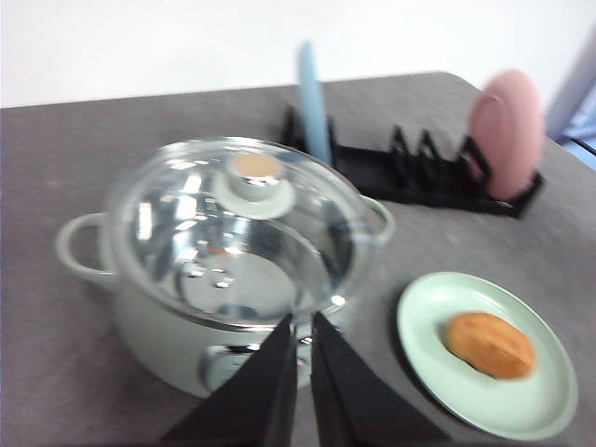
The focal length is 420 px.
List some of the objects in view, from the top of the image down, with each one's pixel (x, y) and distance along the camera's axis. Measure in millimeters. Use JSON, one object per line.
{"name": "pink plate", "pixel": [506, 121], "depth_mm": 620}
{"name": "glass pot lid", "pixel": [278, 171], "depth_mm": 355}
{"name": "black dish rack", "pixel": [400, 174], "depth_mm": 695}
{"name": "brown bread roll", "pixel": [491, 345], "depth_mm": 455}
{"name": "light green plate", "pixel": [538, 406], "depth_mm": 462}

